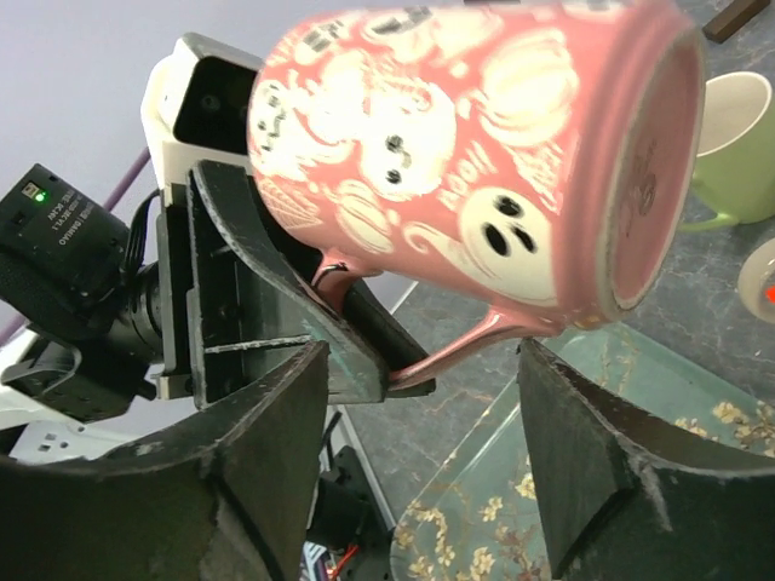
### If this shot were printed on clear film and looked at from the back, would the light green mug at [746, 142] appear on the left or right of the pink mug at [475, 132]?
left

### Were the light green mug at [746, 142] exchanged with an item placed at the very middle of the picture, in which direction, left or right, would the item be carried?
right

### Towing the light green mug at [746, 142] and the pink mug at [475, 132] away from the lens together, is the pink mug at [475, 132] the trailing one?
yes

